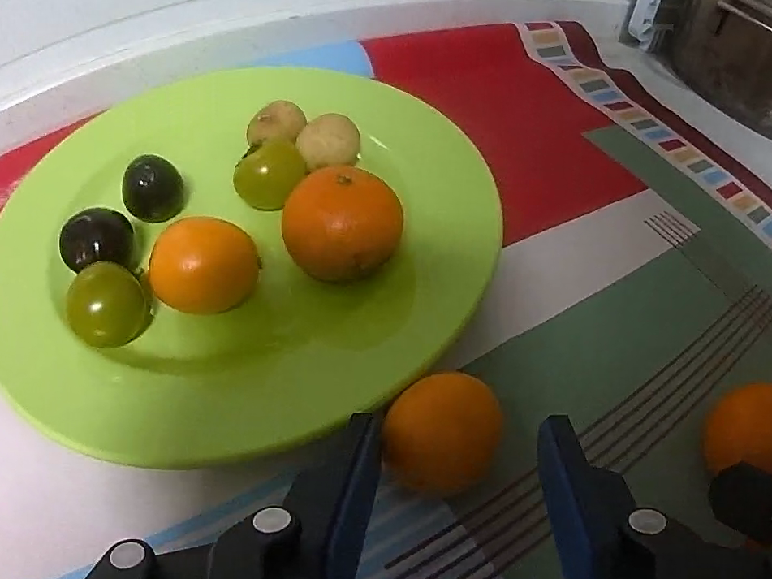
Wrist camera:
**After flipping this image so top swaps with bottom, is the dark fruit at (150,183) on the right or left?**
Left

**If this photo were flipped top to bottom, which half would the dark fruit at (150,183) appear in, right or left?**
Left

